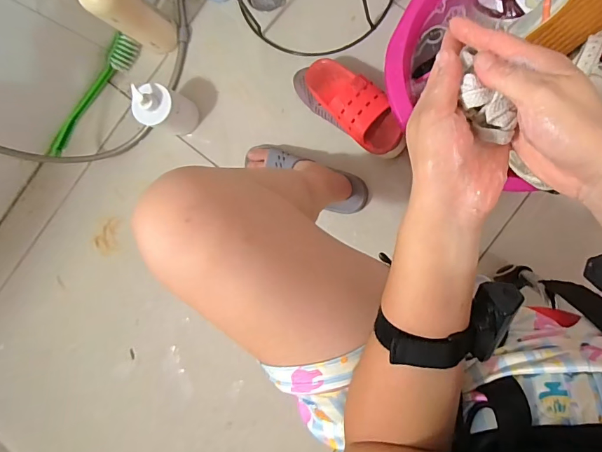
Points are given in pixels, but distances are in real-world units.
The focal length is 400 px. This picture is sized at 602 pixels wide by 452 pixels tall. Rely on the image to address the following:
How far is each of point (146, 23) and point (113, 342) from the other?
67.9 centimetres

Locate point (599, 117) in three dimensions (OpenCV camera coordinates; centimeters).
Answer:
(17.5, -6.3, 20.5)

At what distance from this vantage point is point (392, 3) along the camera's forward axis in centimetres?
76.7

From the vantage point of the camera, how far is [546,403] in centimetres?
31.4

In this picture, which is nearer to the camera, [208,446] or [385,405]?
[385,405]

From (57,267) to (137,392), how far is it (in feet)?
1.118

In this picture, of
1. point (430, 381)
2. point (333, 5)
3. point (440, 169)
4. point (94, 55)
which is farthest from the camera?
point (94, 55)

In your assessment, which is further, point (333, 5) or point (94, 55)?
point (94, 55)

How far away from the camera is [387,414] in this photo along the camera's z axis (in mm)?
318

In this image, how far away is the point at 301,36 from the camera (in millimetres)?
826

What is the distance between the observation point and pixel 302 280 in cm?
37.4

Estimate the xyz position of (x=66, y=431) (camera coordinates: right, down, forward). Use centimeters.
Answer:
(-49.1, 43.3, 98.6)

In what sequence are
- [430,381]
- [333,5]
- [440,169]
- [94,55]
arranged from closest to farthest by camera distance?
[440,169] < [430,381] < [333,5] < [94,55]

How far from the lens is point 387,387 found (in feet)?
1.040

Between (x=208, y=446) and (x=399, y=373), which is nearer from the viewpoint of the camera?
(x=399, y=373)

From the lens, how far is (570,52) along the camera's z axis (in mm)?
554

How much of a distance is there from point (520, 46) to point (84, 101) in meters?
0.954

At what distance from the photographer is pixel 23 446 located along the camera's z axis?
3.360ft

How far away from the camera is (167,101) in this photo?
2.634 ft

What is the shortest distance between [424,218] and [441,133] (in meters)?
0.061

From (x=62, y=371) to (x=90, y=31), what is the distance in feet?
2.429

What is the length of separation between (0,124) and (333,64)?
2.199 ft

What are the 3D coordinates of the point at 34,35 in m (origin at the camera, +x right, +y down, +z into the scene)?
(-0.491, -0.363, 0.793)
